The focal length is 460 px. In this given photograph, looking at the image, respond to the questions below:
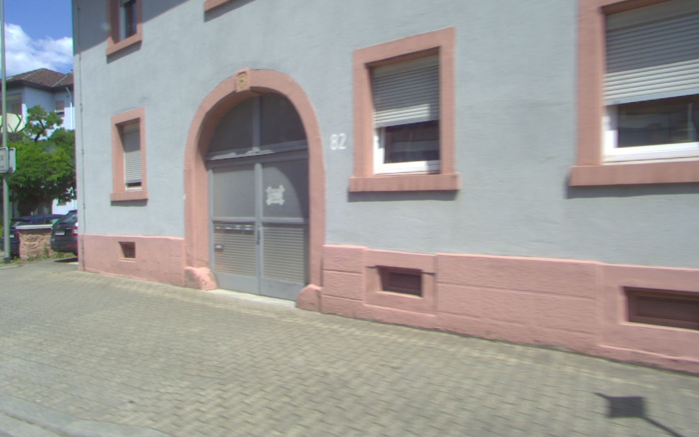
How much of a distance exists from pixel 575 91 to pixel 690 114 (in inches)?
37.7

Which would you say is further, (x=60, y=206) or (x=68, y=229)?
(x=60, y=206)

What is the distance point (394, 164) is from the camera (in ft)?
19.2

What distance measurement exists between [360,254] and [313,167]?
139 cm

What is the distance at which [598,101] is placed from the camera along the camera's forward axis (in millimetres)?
4244

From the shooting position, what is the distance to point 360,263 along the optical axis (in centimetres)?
573

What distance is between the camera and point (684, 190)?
3874mm

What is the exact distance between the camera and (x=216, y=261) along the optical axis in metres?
8.18

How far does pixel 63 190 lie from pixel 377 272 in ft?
70.2

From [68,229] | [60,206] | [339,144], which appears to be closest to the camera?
[339,144]

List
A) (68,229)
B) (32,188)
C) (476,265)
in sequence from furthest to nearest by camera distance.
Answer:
(32,188) → (68,229) → (476,265)

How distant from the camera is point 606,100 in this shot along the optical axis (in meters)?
4.26

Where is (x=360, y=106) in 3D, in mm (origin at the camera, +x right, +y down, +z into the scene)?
(138, -1362, 5797)

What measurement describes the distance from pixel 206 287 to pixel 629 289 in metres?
6.23

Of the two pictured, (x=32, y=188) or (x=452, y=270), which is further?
(x=32, y=188)

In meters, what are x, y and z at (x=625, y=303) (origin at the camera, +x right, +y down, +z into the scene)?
(2.41, 0.71, 4.09)

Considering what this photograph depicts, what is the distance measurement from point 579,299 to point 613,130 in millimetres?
1574

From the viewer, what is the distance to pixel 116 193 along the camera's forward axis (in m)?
9.61

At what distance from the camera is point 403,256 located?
5406 mm

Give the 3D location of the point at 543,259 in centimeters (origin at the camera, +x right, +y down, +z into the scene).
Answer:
(187, 38, 448)

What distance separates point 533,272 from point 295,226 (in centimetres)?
359

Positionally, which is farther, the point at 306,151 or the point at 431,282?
the point at 306,151

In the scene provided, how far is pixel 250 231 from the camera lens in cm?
759
